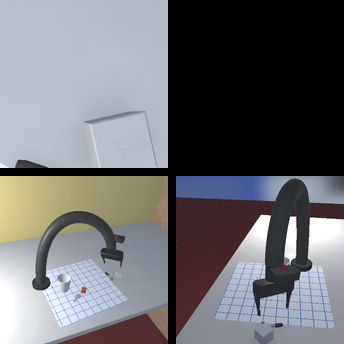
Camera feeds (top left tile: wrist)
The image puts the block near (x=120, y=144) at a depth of 16.3 cm.
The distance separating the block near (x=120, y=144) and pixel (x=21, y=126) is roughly 7.6 cm.
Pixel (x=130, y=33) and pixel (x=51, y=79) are 7.2 cm apart.
